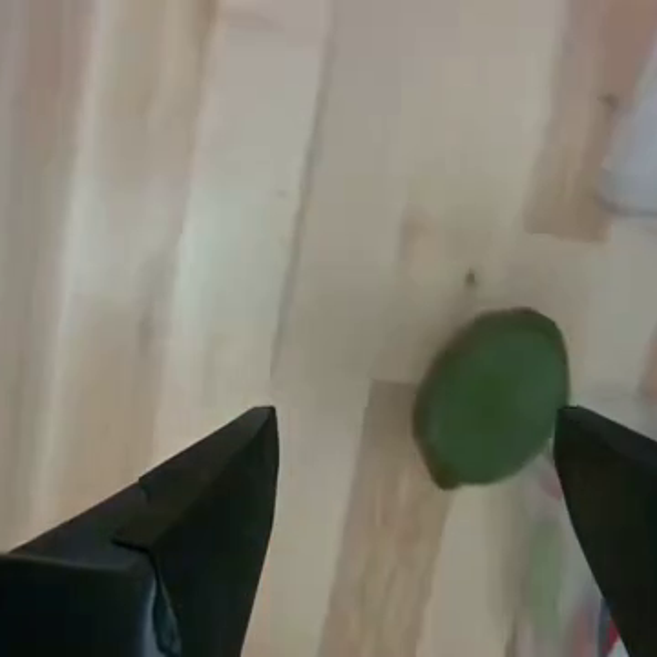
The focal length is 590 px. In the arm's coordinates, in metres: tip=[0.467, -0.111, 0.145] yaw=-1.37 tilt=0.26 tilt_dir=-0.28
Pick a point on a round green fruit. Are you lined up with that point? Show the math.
Round green fruit: at (493, 396)
Going straight down, the gripper lands at: (346, 341)
Offset right in the image ≈ 0.051 m
Offset up in the image ≈ -0.016 m
Image right, in the arm's axes = (cos(yaw), sin(yaw)) = (cos(-1.37), sin(-1.37)) = (0.199, -0.980)
Image up, in the arm's axes = (-sin(yaw), cos(yaw)) = (0.980, 0.199)
Move = offset right × image right + offset up × image up = 0.051 × (0.199, -0.980) + (-0.016) × (0.980, 0.199) = (-0.006, -0.053) m
Goal = tip + move = (0.467, -0.111) + (-0.006, -0.053) = (0.461, -0.164) m
Length of the move = √((-0.006)² + (-0.053)²) = 0.053 m
Lined up (within 0.02 m)? 0.053 ≥ 0.02, so no
